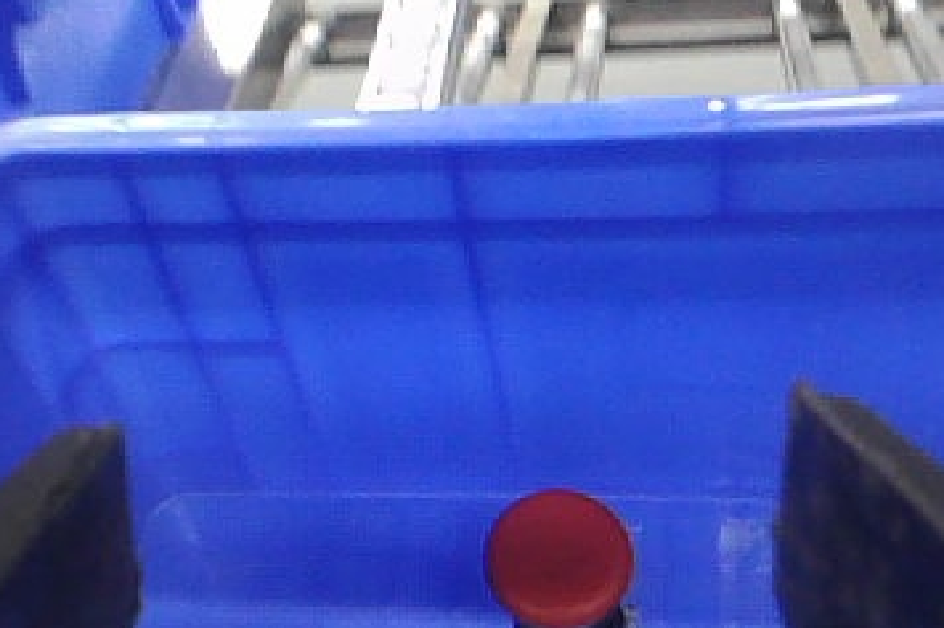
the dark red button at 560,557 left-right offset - Right: 31 mm
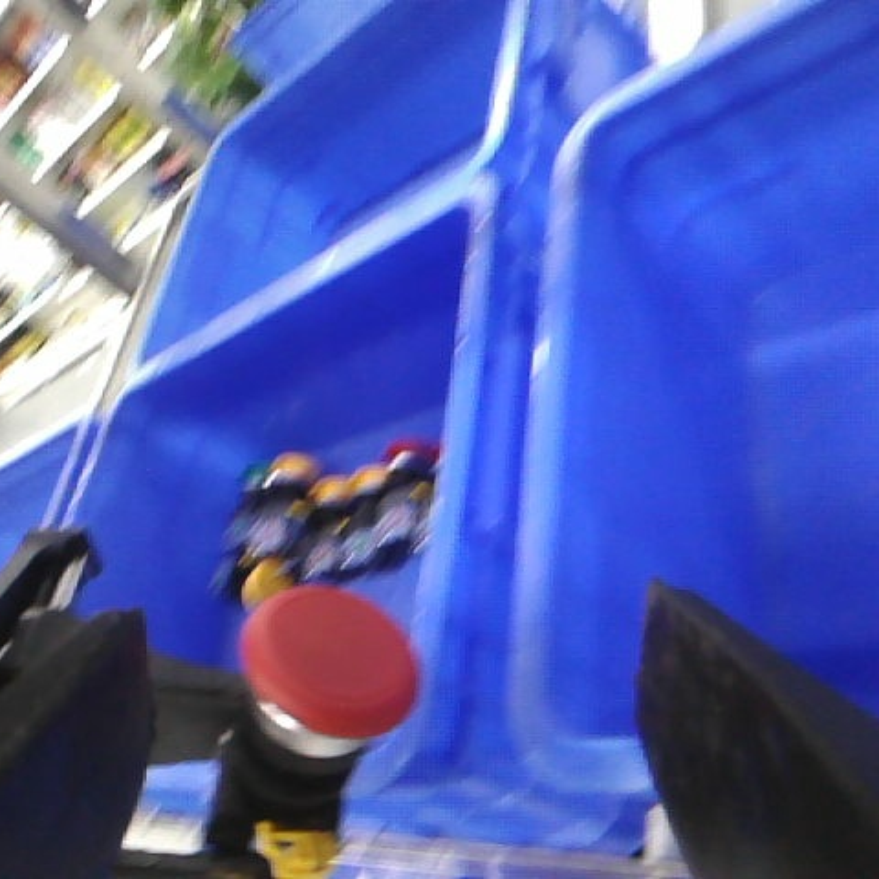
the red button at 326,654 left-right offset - Left: 13 mm
